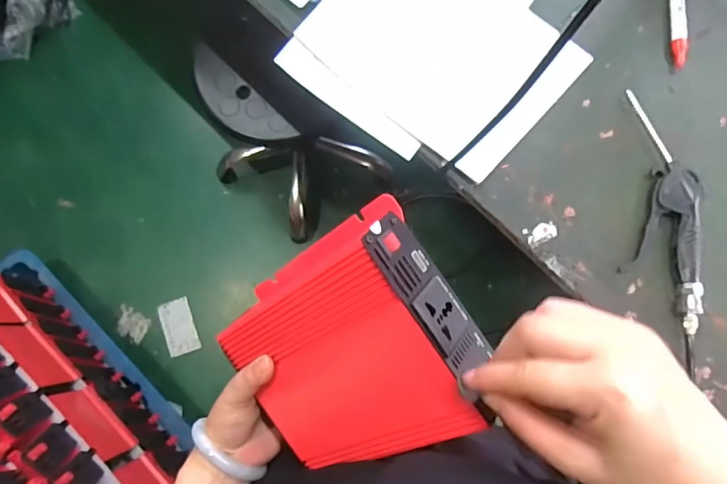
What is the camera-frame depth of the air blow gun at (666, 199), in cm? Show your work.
Edge pixels: (627, 89), (693, 337)
True span parallel to the image plane ≈ 28.9 cm
Span in the image = √((693 − 627)² + (337 − 89)²) = 257 px
Focal length ≈ 500 px
Distance from the camera = focal length × true span / span in the image = 500 × 28.9 / 257 = 56.2 cm
